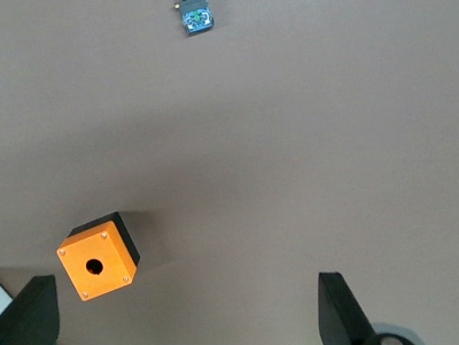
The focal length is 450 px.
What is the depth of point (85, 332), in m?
0.641
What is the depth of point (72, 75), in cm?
57.1
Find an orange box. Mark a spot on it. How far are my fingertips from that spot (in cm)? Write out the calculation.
Where the fingertips would meet: at (188, 282), depth: about 16.4 cm
Orange box: at (99, 254), depth: about 55.0 cm
Forward = object depth - fingertip depth = 55.0 - 16.4 = 38.6 cm
Right of the fingertips: about -13.6 cm
Down from the fingertips: about 10.7 cm
Total distance = sqrt(forward^2 + right^2 + down^2) = sqrt(38.6^2 + (-13.6)^2 + 10.7^2) = 42.3 cm
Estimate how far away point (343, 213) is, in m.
0.601
